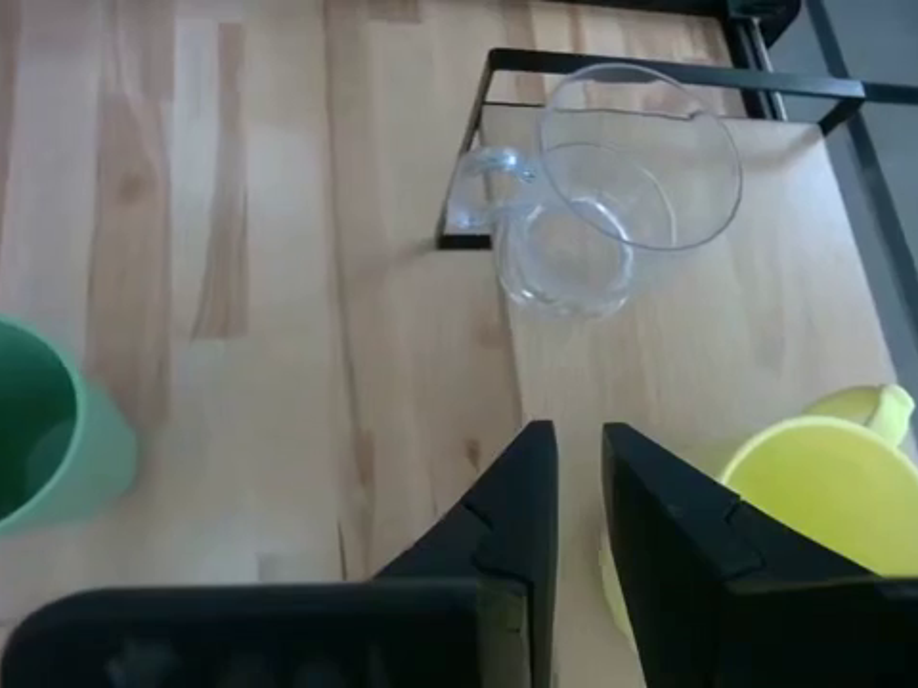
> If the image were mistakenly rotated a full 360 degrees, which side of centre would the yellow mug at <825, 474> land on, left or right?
right
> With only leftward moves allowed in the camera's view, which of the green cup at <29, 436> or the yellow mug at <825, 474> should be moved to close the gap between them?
the yellow mug
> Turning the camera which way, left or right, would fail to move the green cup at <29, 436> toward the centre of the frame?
right
